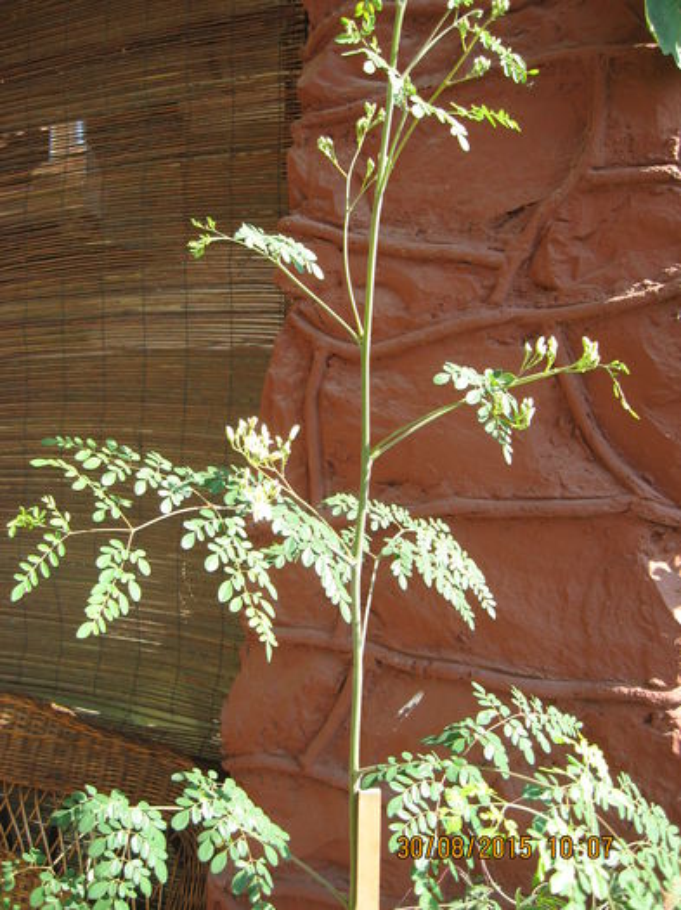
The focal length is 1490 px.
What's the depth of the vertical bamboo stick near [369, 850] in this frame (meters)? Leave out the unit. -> 1.32
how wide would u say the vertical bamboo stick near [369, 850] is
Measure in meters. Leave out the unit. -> 0.02
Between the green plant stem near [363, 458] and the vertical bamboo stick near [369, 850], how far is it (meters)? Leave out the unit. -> 0.35
